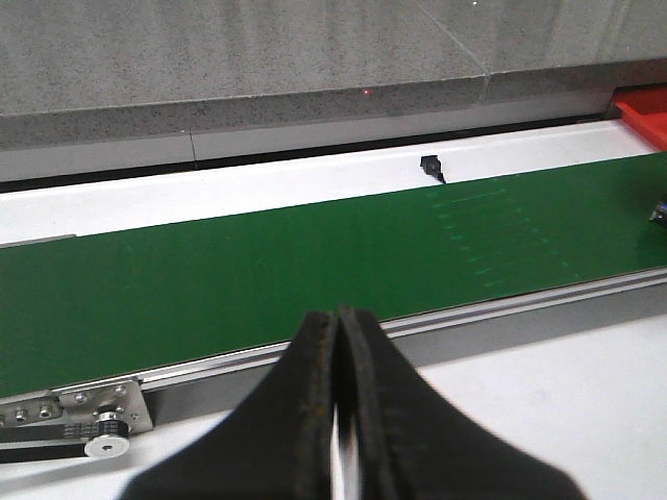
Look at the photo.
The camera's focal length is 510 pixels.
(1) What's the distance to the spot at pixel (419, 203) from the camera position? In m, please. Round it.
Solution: 0.49 m
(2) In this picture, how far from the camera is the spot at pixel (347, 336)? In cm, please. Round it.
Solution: 10 cm
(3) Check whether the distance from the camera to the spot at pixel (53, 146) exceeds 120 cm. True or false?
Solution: false
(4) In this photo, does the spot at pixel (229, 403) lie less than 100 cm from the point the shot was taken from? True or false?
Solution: true
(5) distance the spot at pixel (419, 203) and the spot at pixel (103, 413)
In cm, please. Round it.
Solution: 31 cm
